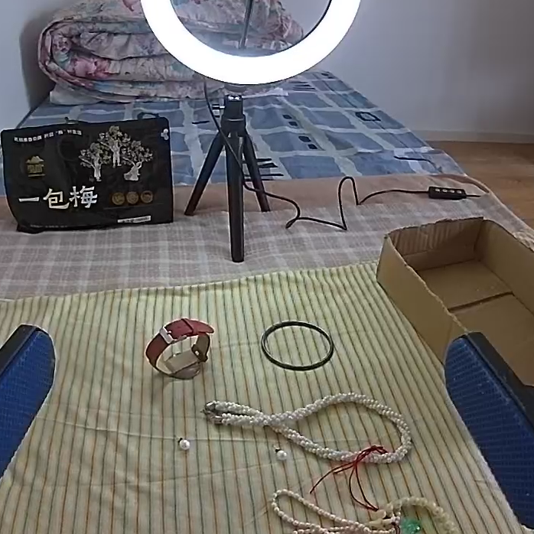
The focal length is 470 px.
Query: The red-strapped watch vs the black snack bag at (72, 176): which one is larger in actual size?
[A] the black snack bag
[B] the red-strapped watch
Result: A
Query: Quick one: in the image, is the red-strapped watch right of the black snack bag at (72, 176) or left of it?
[A] left
[B] right
Result: B
Query: would the black snack bag at (72, 176) travel farther from the camera or closer to it on its way to the red-strapped watch?
[A] closer
[B] farther
Result: A
Query: If the robot picked up the black snack bag at (72, 176) and carried it over to the red-strapped watch, would it move up or down in the image?
[A] up
[B] down
Result: B
